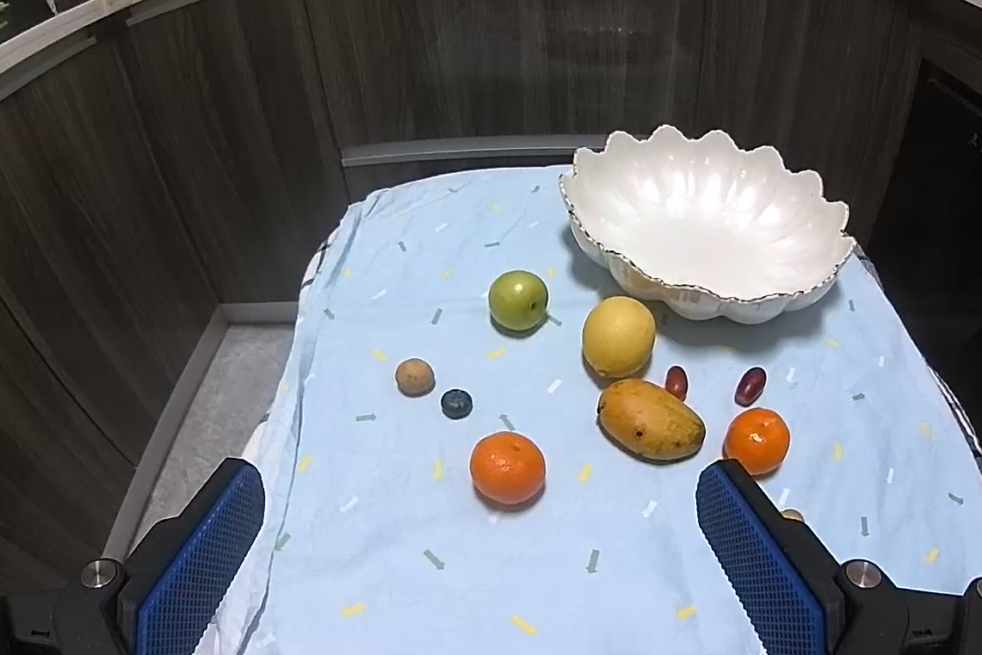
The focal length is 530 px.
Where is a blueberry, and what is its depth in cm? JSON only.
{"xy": [454, 401], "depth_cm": 37.3}
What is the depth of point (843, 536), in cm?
26.7
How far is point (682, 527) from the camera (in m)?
0.297
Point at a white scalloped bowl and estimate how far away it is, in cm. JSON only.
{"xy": [703, 226], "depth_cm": 51.8}
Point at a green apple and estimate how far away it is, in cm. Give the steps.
Pixel: (517, 299)
Opposite edges: (518, 270), (518, 331)
Size in the image = 331 - 270 = 61 px
Physical size ~ 4.8 cm
Distance from the camera = focal length * physical size / size in the image = 530 * 4.8 / 61 = 41.7 cm
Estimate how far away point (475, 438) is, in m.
0.361
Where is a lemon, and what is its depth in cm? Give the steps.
Pixel: (617, 330)
Opposite edges: (582, 337), (655, 337)
Size in the image = 655 - 582 = 73 px
Physical size ~ 5.4 cm
Distance from the camera = focal length * physical size / size in the image = 530 * 5.4 / 73 = 39.2 cm
